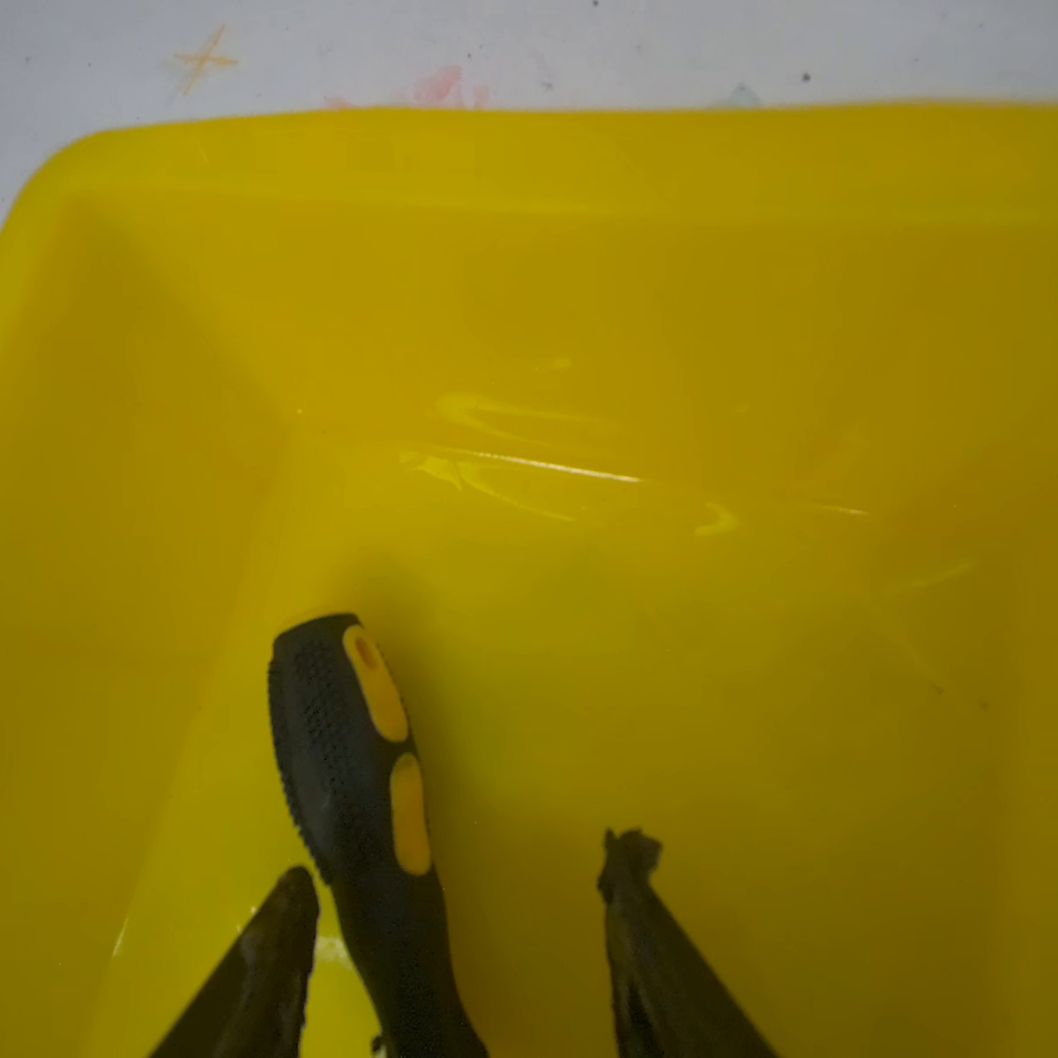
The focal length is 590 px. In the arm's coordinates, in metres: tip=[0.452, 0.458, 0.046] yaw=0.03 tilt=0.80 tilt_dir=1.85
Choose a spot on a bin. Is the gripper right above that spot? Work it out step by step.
Bin: pixel (821, 182)
Spot straight below the gripper: (485, 863)
Gap right in the picture: about 0.053 m
Gap up in the picture: about 0.075 m
Picture right, in the arm's axes = (cos(yaw), sin(yaw)) = (cos(0.03), sin(0.03)) = (1.000, 0.030)
Picture up, in the arm's axes = (-sin(yaw), cos(yaw)) = (-0.030, 1.000)
Move = gap right * picture right + gap up * picture up = 0.053 * (1.000, 0.030) + 0.075 * (-0.030, 1.000) = (0.051, 0.077) m
Target = tip + move = (0.452, 0.458) + (0.051, 0.077) = (0.503, 0.535) m
Distance to move = sqrt(0.051^2 + 0.077^2) = 0.092 m
Lined up (within 0.02 m)? 0.092 >= 0.02, so no
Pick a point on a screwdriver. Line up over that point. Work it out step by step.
Screwdriver: pixel (353, 778)
Spot straight below the gripper: (485, 863)
Gap right in the picture: about -0.019 m
Gap up in the picture: about 0.016 m
Picture right, in the arm's axes = (cos(yaw), sin(yaw)) = (cos(0.03), sin(0.03)) = (1.000, 0.030)
Picture up, in the arm's axes = (-sin(yaw), cos(yaw)) = (-0.030, 1.000)
Move = gap right * picture right + gap up * picture up = -0.019 * (1.000, 0.030) + 0.016 * (-0.030, 1.000) = (-0.019, 0.015) m
Target = tip + move = (0.452, 0.458) + (-0.019, 0.015) = (0.433, 0.473) m
Distance to move = sqrt((-0.019)^2 + 0.015^2) = 0.024 m
Lined up before the move (within 0.02 m)? 0.024 >= 0.02, so no
